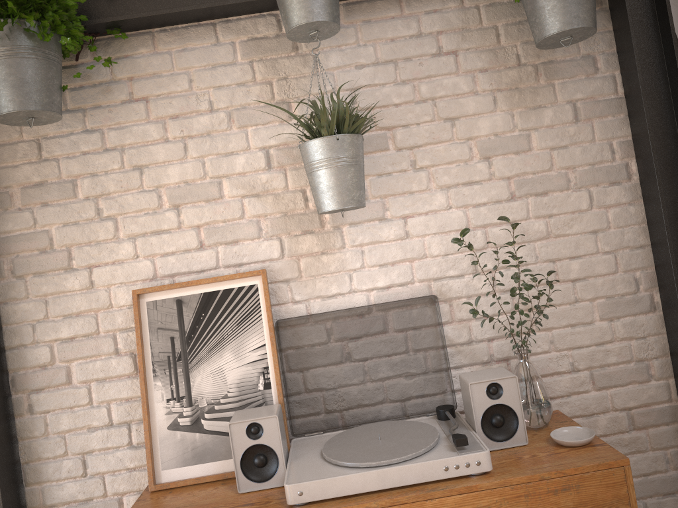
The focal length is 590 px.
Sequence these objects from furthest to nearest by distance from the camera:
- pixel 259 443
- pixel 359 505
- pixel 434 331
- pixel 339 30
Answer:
pixel 434 331 > pixel 339 30 > pixel 259 443 > pixel 359 505

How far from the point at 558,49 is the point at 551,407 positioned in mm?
1121

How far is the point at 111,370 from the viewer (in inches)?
71.9

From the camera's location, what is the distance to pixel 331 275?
185 centimetres

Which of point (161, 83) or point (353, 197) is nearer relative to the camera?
point (353, 197)

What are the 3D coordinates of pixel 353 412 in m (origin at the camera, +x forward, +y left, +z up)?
(1.80, -0.05, -0.56)

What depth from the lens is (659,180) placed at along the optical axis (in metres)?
1.79

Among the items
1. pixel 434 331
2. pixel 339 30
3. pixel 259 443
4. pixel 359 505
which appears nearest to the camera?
pixel 359 505

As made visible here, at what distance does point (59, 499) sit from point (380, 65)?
1686 millimetres

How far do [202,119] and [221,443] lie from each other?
0.99m

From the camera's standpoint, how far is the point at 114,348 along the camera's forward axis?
6.00 ft

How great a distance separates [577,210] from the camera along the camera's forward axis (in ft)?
6.16

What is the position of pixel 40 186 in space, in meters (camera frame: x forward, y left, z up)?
(1.84, 0.94, 0.13)

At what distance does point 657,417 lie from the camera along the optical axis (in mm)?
1861

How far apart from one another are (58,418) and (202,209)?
785mm

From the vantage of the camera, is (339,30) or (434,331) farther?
(434,331)

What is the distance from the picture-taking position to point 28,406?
182cm

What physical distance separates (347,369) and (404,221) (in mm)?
496

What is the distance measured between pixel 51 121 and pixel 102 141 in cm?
16

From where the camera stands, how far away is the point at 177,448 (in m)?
1.71

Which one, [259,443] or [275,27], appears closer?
[259,443]

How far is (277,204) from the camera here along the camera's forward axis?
186 cm

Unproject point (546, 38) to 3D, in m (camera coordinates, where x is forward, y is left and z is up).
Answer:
(1.69, -0.60, 0.55)
